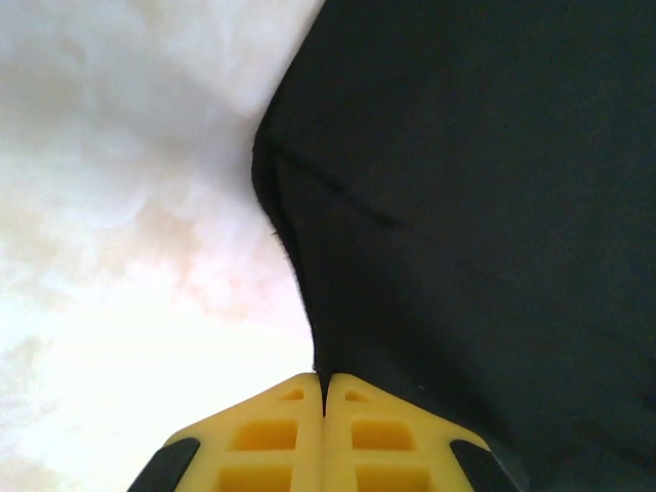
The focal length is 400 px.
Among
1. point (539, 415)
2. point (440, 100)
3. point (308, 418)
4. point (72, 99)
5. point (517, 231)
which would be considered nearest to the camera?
point (308, 418)

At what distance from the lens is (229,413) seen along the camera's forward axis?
0.236ft

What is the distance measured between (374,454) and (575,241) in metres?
0.22

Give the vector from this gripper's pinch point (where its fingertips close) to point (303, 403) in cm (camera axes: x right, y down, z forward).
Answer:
(-0.4, -0.5, -1.7)

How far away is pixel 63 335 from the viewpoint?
0.15 m

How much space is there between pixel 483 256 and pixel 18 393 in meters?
0.22

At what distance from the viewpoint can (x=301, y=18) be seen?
0.16 meters

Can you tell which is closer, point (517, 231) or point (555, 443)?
point (517, 231)

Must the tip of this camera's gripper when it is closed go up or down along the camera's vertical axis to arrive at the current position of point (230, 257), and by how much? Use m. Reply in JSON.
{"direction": "up", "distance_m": 0.031}

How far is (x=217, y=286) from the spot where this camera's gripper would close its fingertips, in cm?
9.0

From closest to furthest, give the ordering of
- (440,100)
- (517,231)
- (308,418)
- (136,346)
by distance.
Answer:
(308,418) → (136,346) → (440,100) → (517,231)

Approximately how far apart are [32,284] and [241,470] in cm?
13.0

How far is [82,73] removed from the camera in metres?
0.14

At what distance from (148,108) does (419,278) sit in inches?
5.62

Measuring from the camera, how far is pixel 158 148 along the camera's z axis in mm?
152

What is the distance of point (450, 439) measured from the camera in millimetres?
64

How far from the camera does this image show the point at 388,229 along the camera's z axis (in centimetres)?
19.3

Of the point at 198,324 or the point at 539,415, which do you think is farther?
the point at 539,415

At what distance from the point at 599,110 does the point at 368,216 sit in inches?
5.78

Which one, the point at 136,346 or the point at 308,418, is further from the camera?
the point at 136,346

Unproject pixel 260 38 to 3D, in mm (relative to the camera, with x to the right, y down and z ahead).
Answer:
(-24, -82, 157)

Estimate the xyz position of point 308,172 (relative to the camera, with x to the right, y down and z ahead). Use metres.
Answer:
(-0.006, -0.034, 0.177)

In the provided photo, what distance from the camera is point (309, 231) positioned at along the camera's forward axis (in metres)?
0.18

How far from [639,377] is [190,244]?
0.969ft

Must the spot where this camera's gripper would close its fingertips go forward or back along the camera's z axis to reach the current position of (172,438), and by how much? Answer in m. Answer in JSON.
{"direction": "back", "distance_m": 0.029}

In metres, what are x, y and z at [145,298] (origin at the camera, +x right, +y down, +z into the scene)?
(-0.070, 0.020, 0.160)

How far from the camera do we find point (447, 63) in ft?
0.61
